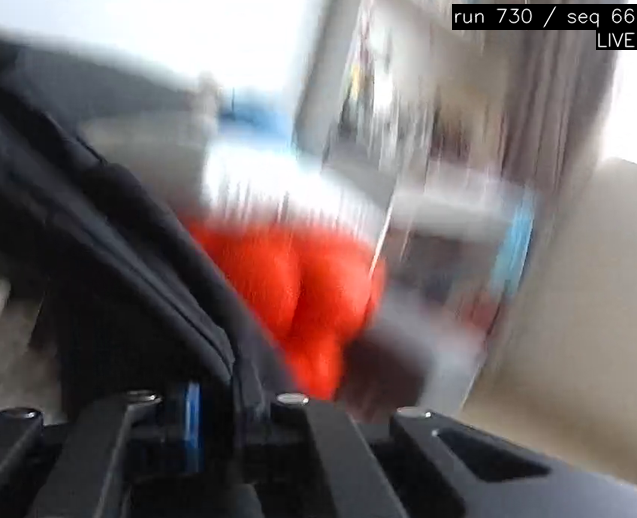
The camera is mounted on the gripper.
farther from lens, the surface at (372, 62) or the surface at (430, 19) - The surface at (430, 19)
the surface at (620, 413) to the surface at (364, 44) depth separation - 0.4 metres
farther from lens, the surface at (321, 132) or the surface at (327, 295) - The surface at (321, 132)
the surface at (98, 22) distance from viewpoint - 1.0 metres
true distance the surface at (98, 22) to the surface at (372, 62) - 0.8 metres
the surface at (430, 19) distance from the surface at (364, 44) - 0.4 metres
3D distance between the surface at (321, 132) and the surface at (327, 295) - 0.9 metres
